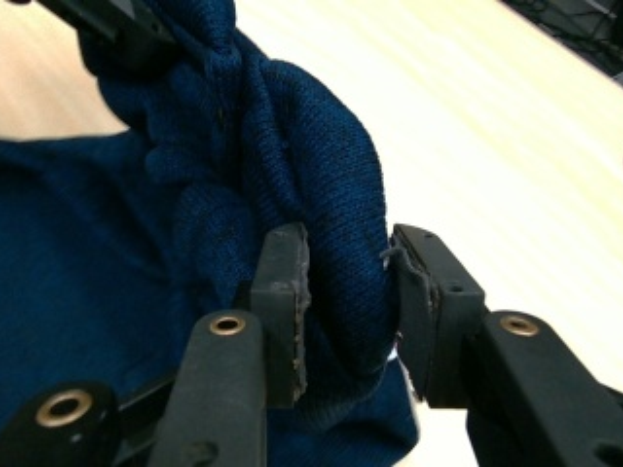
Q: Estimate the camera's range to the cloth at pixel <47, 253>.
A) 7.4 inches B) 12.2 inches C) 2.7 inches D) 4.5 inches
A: A
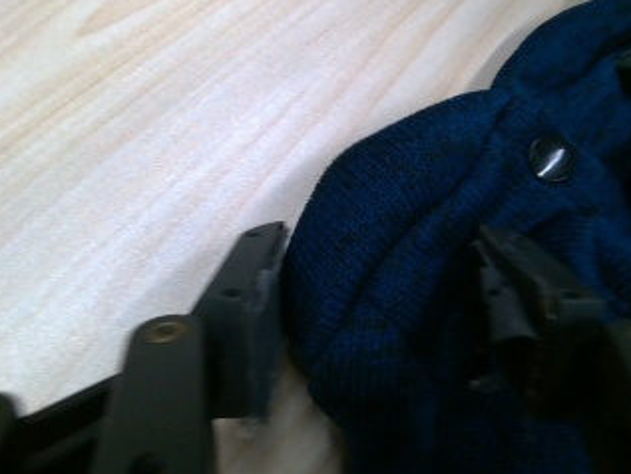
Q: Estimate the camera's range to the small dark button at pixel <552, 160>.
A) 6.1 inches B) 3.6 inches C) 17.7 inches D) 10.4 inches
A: B
